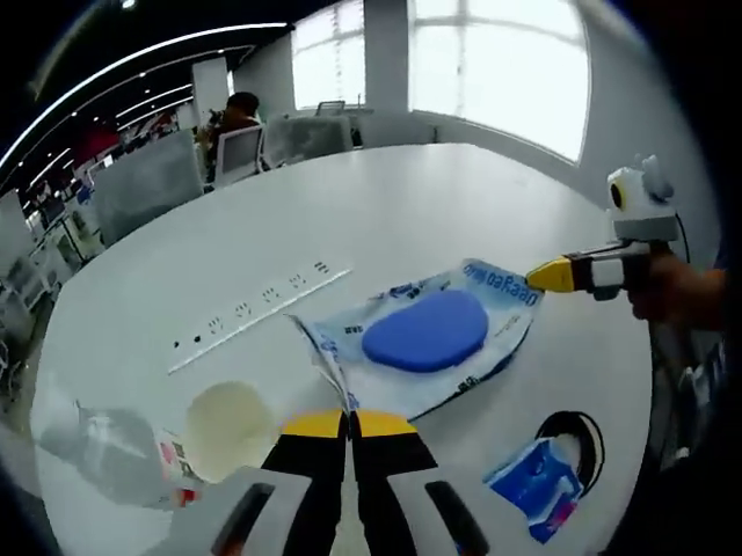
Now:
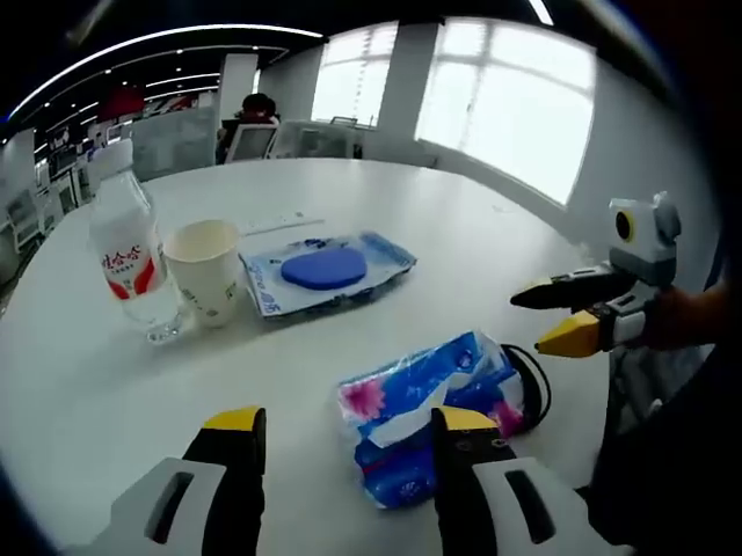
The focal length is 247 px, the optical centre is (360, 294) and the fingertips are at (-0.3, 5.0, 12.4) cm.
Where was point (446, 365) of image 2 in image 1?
[524, 478]
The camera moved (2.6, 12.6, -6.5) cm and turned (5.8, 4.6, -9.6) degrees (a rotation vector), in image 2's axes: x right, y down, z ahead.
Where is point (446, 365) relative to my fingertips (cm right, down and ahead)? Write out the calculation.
Same point in image 1: (524, 478)
Lens distortion: too large to triangulate
Depth by eye ≈ 16.8 cm
Right of the camera ≈ 6.3 cm
Down from the camera ≈ 5.2 cm
Offset = (right, down, depth) − fingertips = (6.3, 5.2, 16.8) − (-0.3, 5.0, 12.4) = (6.6, 0.2, 4.4) cm
Would closing now pinch that exact spot? no
